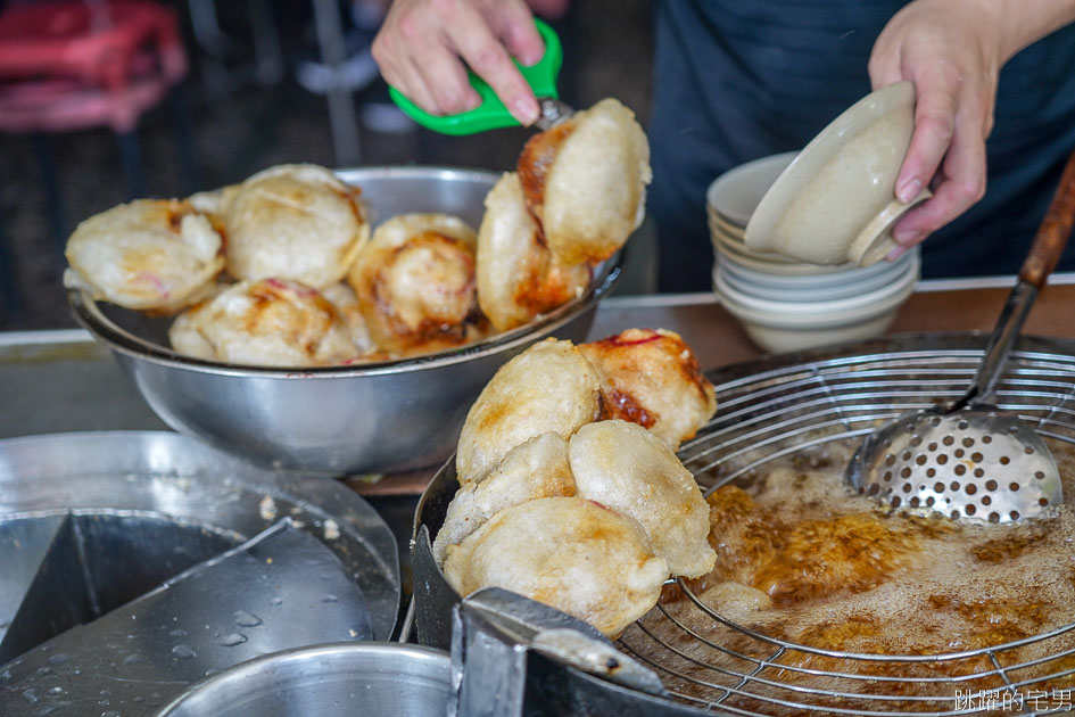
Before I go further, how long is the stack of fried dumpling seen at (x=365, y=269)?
roughly 32.4 centimetres
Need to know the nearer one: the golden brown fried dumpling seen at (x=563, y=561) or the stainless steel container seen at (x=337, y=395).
the golden brown fried dumpling
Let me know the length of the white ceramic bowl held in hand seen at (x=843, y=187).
roughly 11.0 centimetres
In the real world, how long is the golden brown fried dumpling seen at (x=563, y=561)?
roughly 9.1 centimetres
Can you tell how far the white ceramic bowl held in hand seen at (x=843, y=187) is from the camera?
roughly 80.1 centimetres
